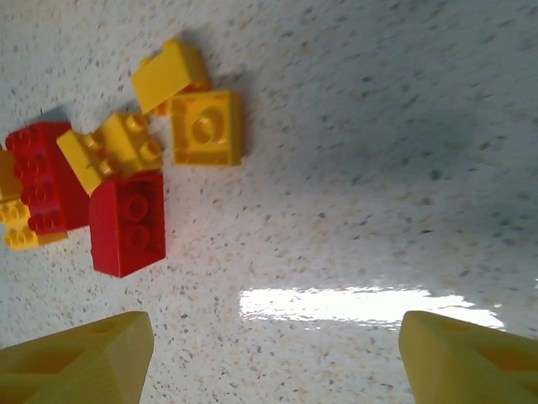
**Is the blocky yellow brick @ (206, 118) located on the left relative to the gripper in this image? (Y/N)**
Y

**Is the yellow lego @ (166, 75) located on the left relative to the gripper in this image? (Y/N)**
Y

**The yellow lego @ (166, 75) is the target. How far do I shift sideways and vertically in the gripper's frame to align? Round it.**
left: 5cm; up: 6cm

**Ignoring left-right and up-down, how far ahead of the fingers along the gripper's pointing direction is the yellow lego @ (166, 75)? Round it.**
9cm

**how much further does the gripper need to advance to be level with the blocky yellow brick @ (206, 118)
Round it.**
8cm

